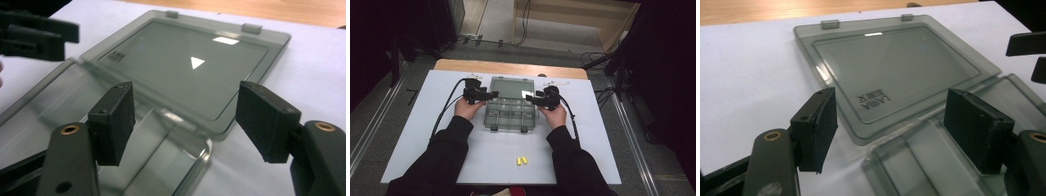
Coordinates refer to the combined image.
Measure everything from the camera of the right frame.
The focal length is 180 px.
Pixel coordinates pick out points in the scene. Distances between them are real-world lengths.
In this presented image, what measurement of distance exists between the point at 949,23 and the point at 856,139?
0.889ft

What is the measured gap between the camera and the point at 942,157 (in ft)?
0.414

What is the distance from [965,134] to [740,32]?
8.12 inches

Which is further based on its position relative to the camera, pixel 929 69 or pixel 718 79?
pixel 929 69

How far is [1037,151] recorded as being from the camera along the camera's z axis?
1.95 inches

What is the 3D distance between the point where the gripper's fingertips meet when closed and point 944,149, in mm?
53

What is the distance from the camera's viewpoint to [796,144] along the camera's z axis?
0.062 meters

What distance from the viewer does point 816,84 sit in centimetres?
16.3

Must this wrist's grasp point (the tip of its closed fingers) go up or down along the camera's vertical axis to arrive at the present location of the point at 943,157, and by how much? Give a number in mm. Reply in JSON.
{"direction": "down", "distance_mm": 40}

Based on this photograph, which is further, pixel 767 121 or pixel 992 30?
pixel 992 30

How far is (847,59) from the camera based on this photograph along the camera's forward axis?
0.191 metres

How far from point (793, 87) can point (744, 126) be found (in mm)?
48

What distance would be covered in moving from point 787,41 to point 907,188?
6.93 inches

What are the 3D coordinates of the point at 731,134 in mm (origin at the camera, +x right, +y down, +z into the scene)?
(-99, 25, 123)

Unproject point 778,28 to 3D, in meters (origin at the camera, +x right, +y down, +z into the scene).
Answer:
(-0.099, -0.073, 0.184)

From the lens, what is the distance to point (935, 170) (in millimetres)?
136

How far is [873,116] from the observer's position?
6.38 inches

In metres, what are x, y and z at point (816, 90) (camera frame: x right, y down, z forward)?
(-0.051, -0.007, 0.160)

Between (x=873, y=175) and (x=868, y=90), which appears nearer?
(x=873, y=175)

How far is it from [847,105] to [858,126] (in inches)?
0.84

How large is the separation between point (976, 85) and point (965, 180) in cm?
15.8

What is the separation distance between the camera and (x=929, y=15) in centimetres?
29.0

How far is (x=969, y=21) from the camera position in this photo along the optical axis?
0.331m

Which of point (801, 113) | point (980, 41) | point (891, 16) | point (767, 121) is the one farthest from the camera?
point (980, 41)

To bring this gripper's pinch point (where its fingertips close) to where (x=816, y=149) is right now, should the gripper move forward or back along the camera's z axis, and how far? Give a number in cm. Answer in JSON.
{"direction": "back", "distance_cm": 4.5}

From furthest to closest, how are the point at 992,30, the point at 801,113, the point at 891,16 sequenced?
the point at 992,30 > the point at 891,16 > the point at 801,113

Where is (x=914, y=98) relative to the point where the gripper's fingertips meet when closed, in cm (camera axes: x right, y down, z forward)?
(3.4, -0.1, 7.7)
